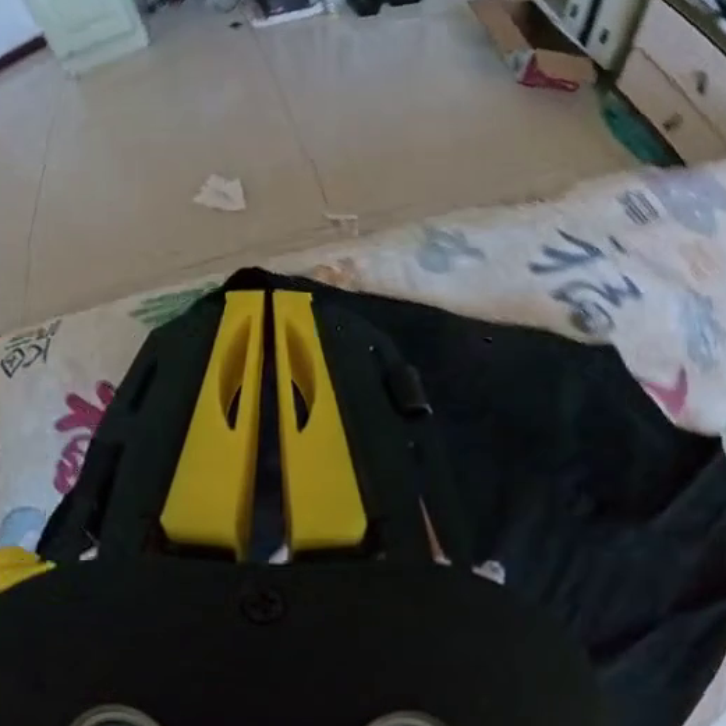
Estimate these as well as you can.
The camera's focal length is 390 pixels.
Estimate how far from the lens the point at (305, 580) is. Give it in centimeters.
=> 5.2 centimeters.
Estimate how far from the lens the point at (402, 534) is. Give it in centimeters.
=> 6.6 centimeters.
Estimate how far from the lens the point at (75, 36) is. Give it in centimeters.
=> 95.2 centimeters.
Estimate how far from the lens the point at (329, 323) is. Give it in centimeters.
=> 10.2 centimeters.
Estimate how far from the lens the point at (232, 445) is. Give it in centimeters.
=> 7.2 centimeters.
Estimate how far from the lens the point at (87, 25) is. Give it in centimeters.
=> 93.2 centimeters.
